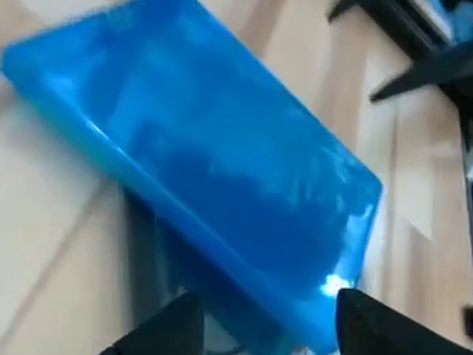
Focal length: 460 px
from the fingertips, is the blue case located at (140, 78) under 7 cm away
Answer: no
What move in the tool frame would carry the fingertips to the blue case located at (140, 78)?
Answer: left 5.0 cm, then up 5.1 cm, then forward 10.6 cm
